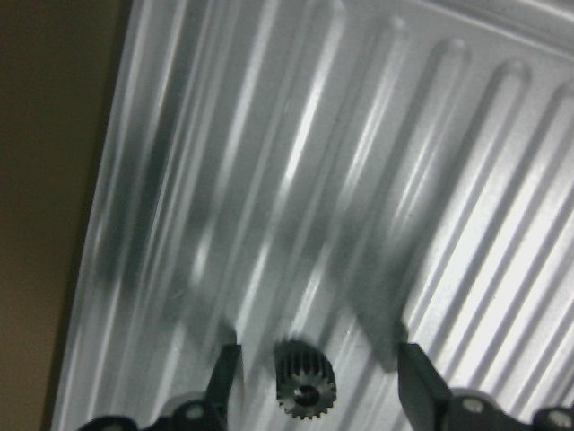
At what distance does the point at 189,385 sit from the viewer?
0.520ft

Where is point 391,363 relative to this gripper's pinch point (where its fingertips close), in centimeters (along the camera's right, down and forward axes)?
(2.7, -0.2, -0.4)

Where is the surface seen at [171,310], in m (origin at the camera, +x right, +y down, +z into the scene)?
(-0.042, 0.034, 0.150)

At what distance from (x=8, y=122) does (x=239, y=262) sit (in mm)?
87

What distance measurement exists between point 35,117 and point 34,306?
6.8 cm

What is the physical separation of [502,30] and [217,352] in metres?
0.143

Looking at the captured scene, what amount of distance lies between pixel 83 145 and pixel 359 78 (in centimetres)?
9.0

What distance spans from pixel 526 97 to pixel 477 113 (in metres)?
0.016

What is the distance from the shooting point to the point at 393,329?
0.499 feet

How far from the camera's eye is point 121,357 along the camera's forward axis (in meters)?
0.155

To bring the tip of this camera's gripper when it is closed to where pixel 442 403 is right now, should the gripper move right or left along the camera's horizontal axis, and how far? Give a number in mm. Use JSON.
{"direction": "right", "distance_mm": 30}

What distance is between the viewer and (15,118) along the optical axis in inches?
5.24

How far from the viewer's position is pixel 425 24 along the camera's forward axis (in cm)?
12.4

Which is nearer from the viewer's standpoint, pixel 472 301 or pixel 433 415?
pixel 433 415

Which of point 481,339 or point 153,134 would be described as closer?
point 153,134

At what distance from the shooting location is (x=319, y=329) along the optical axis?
0.152 m

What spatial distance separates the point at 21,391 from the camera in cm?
16.1

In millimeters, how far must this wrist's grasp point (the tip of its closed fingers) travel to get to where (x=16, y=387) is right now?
118

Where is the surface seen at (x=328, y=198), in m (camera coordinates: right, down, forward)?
(0.013, -0.006, 0.139)

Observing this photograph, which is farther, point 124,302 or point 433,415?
point 124,302

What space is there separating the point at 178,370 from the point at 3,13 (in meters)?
0.131

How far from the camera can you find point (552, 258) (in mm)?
144

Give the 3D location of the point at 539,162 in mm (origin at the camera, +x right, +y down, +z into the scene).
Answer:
(81, -17, 135)

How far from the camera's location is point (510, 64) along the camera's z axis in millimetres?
127
